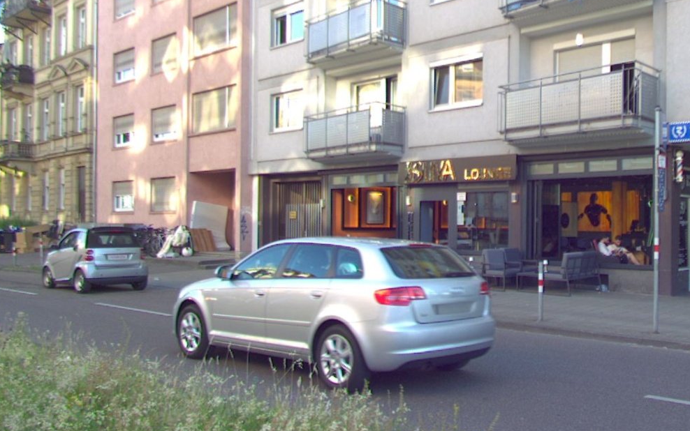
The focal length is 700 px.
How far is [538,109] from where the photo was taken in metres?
15.0

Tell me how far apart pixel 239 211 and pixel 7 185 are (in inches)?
1012

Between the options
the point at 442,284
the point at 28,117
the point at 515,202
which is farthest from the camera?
the point at 28,117

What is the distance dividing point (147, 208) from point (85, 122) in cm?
718

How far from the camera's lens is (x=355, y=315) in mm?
6167

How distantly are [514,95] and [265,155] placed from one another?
10948 millimetres

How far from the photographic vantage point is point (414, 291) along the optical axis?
5855mm

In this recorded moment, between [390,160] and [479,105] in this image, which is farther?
[390,160]

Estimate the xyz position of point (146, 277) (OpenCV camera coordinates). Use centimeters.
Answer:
(-468, 144, 1781)

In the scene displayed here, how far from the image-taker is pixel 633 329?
385 inches

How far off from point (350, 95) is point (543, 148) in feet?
26.0

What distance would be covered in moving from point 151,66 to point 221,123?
6732 mm

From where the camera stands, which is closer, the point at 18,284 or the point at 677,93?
the point at 677,93

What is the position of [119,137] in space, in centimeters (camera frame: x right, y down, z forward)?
(-1017, -349, 3420)

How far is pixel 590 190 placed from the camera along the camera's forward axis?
21.9 metres

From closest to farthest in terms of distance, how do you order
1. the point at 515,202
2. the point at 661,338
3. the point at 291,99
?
the point at 661,338
the point at 515,202
the point at 291,99

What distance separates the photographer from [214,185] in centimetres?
2877

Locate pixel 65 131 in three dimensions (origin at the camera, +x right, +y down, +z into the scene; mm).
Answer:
(-13731, -4082, 37660)

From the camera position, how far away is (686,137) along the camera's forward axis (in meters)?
12.9

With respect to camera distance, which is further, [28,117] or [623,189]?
[28,117]

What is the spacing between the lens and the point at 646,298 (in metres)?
13.6

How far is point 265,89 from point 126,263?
9.07 m

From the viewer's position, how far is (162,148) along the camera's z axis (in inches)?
1201
